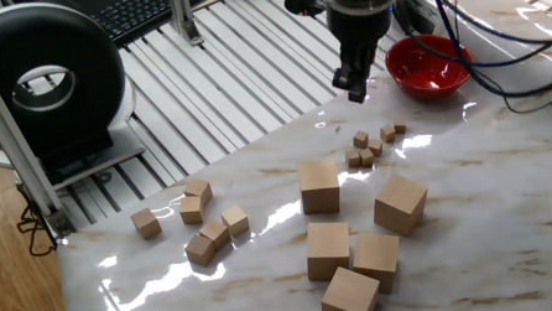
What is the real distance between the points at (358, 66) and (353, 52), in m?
0.03
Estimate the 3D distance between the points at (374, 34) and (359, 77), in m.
0.09
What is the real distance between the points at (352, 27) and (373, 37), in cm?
2.9
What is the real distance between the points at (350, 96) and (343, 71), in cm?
8.7
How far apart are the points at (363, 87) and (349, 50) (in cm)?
8.9
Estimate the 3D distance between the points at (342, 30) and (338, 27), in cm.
0.5
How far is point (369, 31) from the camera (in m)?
0.64
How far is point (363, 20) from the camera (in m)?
0.62
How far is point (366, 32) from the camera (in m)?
0.64
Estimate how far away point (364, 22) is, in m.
0.63
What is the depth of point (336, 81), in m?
0.68
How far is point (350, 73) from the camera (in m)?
0.68
